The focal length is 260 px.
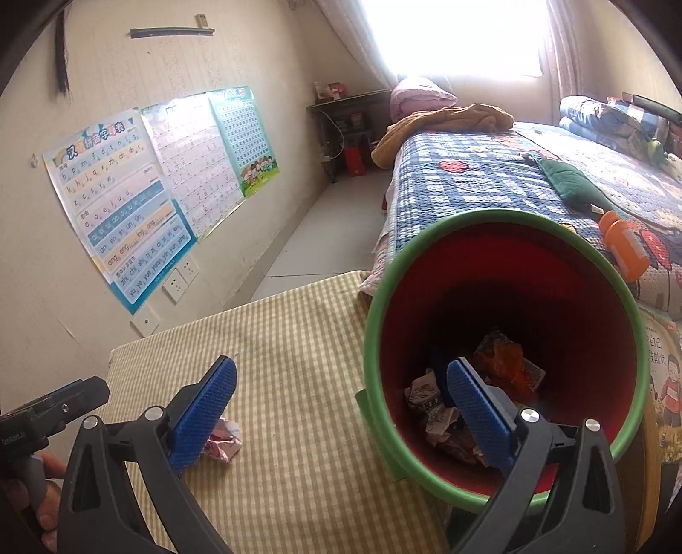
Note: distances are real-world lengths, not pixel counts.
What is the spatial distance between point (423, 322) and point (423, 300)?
26 millimetres

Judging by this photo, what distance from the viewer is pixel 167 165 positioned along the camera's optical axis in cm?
72.0

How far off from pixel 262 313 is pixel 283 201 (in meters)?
1.277

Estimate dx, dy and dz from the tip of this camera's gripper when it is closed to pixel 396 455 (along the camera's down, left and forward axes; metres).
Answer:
(0.069, -0.033, 0.008)

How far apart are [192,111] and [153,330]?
2.866ft

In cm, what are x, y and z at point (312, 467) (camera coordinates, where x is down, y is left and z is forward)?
(17.0, 2.7, 20.5)

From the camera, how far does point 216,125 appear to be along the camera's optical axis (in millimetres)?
922

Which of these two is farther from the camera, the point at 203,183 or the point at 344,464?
the point at 203,183

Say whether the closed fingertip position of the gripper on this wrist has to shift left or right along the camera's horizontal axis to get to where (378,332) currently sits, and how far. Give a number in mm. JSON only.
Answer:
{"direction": "right", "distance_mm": 26}

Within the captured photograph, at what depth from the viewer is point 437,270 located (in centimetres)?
23.9

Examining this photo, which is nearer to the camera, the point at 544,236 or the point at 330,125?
the point at 544,236

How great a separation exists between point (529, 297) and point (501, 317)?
0.053 metres

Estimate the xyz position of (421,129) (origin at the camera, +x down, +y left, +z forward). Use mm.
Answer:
(-756, -382, 1050)

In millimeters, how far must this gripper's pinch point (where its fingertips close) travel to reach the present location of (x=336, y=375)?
161

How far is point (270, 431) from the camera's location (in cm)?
24.2

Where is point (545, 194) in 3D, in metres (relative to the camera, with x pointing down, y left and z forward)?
(-0.205, -0.447, 0.417)

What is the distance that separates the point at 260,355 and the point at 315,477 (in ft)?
0.583

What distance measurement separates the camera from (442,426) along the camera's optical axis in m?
0.192

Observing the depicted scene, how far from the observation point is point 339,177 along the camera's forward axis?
2.274m

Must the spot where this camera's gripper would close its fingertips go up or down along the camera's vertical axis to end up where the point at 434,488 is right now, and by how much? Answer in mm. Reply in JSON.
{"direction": "down", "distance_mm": 82}

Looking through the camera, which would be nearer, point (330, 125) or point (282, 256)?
point (282, 256)

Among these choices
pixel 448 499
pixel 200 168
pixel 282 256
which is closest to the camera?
pixel 448 499

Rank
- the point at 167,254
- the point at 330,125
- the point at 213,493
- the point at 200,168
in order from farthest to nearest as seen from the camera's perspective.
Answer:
the point at 330,125 > the point at 200,168 > the point at 167,254 > the point at 213,493

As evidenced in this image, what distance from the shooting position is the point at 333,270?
1.221 m

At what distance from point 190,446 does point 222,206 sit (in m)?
1.149

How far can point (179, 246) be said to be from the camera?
81.7 cm

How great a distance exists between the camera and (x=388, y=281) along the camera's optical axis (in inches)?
8.03
